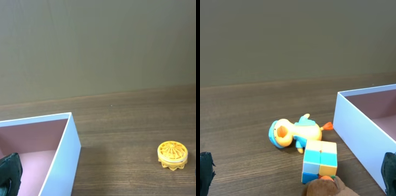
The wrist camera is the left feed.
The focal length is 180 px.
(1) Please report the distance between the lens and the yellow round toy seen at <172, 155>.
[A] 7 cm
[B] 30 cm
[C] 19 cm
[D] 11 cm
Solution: B
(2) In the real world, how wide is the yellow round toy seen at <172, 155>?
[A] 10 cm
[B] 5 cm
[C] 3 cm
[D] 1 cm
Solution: B
